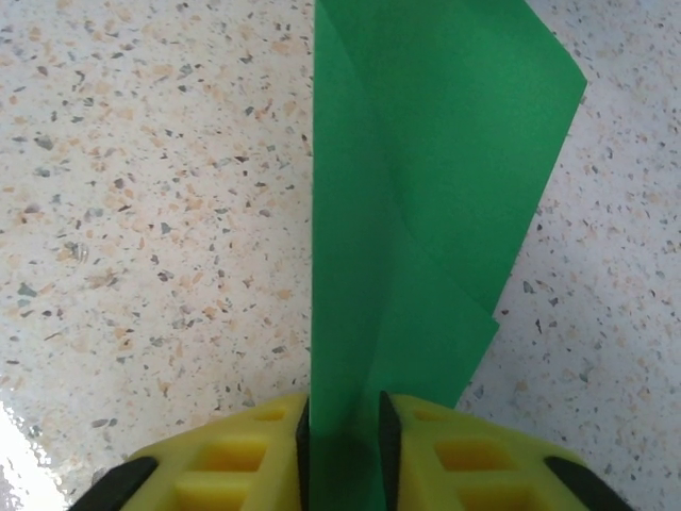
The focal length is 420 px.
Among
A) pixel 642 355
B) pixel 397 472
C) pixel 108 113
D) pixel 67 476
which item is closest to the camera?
pixel 397 472

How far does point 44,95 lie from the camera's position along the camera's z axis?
0.351 ft

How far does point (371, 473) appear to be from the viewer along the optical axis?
0.343 feet

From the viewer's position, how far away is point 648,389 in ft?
0.430

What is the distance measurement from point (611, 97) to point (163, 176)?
0.162 metres

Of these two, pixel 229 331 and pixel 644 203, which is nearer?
pixel 229 331

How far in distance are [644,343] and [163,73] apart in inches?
6.69

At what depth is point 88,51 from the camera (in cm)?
11.3

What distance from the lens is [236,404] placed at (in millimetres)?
101

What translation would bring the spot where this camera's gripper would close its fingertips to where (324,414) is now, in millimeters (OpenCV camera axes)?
(-6, 3, 8)

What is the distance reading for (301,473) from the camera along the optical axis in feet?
0.241

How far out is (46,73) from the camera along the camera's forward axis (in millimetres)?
108

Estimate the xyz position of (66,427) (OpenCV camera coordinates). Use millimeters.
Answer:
(-61, 37, 92)

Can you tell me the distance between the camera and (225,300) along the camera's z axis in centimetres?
10.6

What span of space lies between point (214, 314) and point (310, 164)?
5.0cm

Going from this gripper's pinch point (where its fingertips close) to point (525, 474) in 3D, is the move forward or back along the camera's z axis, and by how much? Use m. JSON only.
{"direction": "back", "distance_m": 0.035}

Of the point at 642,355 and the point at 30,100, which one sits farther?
the point at 642,355

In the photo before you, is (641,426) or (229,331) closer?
(229,331)

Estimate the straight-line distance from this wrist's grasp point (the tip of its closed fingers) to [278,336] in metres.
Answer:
0.027

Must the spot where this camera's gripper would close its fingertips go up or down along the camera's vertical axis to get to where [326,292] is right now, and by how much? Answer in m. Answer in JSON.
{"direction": "up", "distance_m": 0.026}

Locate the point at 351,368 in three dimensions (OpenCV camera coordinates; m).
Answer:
(0.002, 0.028, 0.107)

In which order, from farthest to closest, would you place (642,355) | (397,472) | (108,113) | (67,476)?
1. (642,355)
2. (108,113)
3. (67,476)
4. (397,472)

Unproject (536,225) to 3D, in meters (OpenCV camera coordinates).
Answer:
(0.063, -0.011, 0.135)

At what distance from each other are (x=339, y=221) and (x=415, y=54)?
6.5 centimetres

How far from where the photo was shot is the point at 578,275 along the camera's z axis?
13.5 cm

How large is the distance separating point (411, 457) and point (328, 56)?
0.378ft
